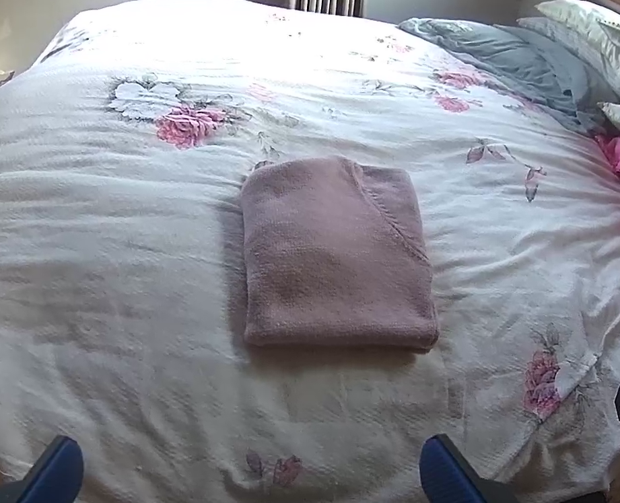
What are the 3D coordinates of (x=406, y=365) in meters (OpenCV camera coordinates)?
(0.108, 0.120, 0.429)

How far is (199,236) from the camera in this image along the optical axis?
0.468 m

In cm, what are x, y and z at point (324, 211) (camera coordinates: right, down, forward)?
(1.8, -4.7, 48.5)

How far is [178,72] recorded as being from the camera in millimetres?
758

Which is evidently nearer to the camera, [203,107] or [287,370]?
[287,370]

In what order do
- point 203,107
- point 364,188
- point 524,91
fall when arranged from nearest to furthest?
point 364,188 < point 203,107 < point 524,91

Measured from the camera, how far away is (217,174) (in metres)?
0.562

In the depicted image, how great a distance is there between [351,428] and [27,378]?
1.095 ft

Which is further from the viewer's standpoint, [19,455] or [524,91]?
[524,91]

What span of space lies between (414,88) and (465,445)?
0.783 m

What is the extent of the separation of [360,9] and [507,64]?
0.992 m

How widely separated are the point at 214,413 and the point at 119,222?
0.254m

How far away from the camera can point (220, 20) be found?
3.665ft

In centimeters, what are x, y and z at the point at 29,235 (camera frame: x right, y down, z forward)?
(-33.6, -3.5, 42.2)

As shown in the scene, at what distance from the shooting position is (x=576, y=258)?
1.959 feet

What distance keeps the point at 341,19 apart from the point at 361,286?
4.151ft

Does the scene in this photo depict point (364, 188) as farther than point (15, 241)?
Yes

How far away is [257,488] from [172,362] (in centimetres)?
14.9

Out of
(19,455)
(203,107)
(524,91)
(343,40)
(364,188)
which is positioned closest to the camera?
(19,455)

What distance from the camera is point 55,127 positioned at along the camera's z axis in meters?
0.577

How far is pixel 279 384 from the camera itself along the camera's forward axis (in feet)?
1.298

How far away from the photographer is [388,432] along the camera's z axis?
391 millimetres

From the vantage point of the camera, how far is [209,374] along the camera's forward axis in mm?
378
